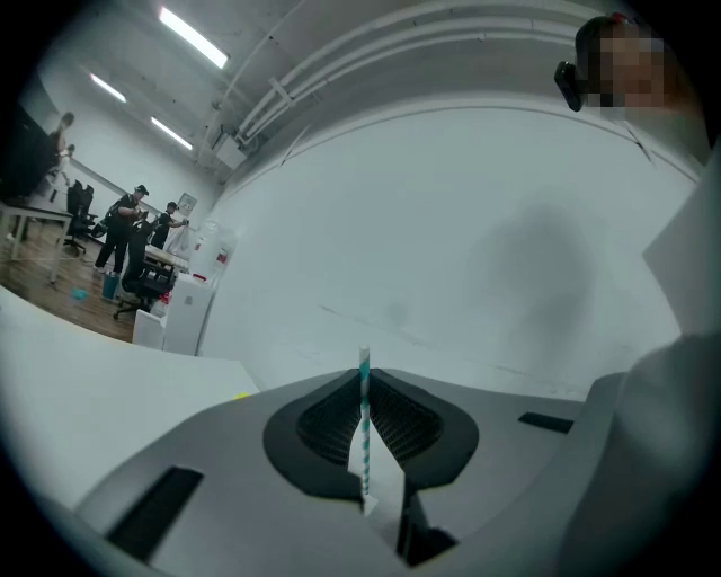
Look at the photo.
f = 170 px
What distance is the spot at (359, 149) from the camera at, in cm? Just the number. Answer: 74.9
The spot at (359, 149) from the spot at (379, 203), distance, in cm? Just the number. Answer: 48.9
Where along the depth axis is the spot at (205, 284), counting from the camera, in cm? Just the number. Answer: 100.6
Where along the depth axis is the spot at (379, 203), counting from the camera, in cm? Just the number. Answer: 54.7
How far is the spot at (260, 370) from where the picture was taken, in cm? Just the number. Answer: 55.9
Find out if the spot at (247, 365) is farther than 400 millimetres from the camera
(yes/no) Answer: Yes
